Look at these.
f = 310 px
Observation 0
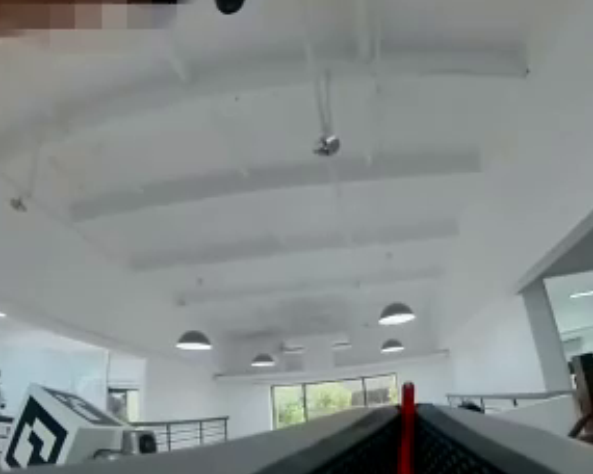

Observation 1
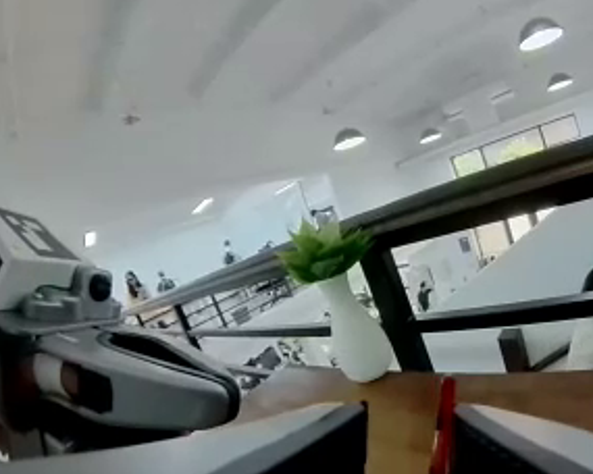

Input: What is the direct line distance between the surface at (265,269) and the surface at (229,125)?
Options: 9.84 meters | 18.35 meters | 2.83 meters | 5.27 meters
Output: 5.27 meters
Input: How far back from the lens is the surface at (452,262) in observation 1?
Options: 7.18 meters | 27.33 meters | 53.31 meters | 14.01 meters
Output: 7.18 meters
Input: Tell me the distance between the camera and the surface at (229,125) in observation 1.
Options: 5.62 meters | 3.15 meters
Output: 5.62 meters
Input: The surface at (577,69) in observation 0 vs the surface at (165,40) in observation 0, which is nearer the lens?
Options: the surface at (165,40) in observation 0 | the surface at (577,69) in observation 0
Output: the surface at (577,69) in observation 0
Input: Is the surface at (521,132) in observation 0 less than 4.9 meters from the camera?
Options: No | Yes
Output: Yes
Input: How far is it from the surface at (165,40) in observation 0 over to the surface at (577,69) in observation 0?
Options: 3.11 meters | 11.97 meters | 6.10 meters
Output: 3.11 meters
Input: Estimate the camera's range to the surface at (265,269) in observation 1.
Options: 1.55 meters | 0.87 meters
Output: 0.87 meters
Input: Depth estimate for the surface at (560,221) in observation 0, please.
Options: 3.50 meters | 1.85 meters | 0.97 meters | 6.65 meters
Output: 1.85 meters
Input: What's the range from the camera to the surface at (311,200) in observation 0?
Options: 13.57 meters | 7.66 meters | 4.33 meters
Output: 4.33 meters
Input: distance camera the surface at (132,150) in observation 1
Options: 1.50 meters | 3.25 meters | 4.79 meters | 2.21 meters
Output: 4.79 meters
